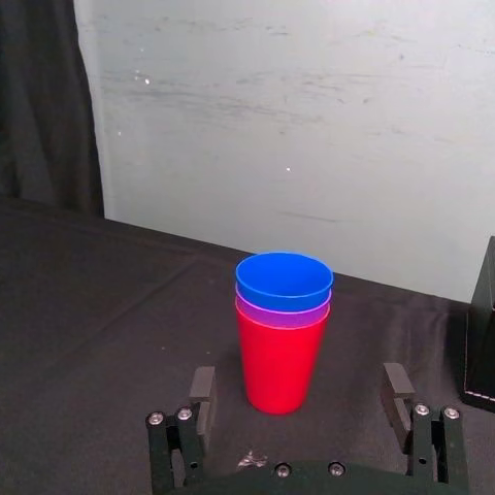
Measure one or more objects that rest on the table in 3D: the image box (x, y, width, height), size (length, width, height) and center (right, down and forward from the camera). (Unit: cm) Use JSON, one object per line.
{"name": "red cup", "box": [235, 304, 95, 111], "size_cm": [5.7, 1.6, 7.3], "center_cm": [2.1, 8.5, 27.8]}

